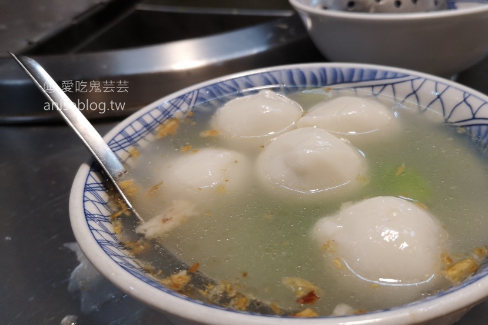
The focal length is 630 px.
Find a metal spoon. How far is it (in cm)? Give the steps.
Position in the image: (115, 169)
Endpoints: (11, 54), (261, 312)
Size in pixels = sqrt((261 - 11)^2 + (312 - 54)^2) = 359 px
Real size ≈ 13.3 cm
Depth = focal length * real size / size in pixels = 630 * 13.3 / 359 = 23.3 cm
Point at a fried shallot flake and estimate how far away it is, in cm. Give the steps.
Position in the image: (301, 286)
Endpoints: (282, 280), (321, 292)
Size in pixels = sqrt((321 - 282)^2 + (292 - 280)^2) = 41 px
Real size ≈ 1.2 cm
Depth = focal length * real size / size in pixels = 630 * 1.2 / 41 = 18.4 cm
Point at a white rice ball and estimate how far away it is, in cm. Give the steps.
Position in the image: (384, 241)
Endpoints: (313, 228), (441, 251)
Size in pixels = sqrt((441 - 313)^2 + (251 - 228)^2) = 130 px
Real size ≈ 4.2 cm
Depth = focal length * real size / size in pixels = 630 * 4.2 / 130 = 20.4 cm
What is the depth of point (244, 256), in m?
0.208
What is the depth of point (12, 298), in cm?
23.7
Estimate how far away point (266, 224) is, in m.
0.222
